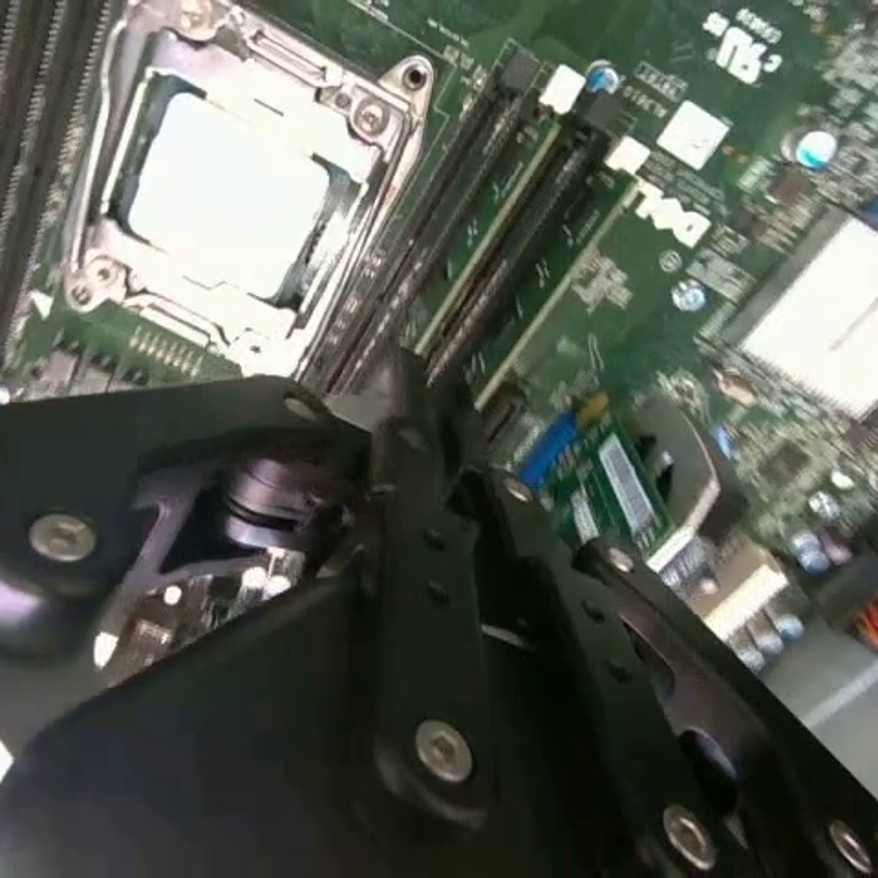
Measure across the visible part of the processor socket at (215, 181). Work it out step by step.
Actual span ≈ 7.6 cm
Opposite edges: (93, 147), (379, 227)
Span in the image = sqrt((379 - 93)^2 + (227 - 147)^2) = 297 px
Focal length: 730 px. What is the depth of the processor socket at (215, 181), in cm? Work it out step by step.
Depth = focal length * actual span / span in the image = 730 * 7.6 / 297 = 18.7 cm
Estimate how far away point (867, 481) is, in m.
0.224
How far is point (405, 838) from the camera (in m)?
0.061
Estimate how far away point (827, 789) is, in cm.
8.7
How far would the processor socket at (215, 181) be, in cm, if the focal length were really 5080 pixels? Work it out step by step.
Depth = focal length * actual span / span in the image = 5080 * 7.6 / 297 = 130.0 cm
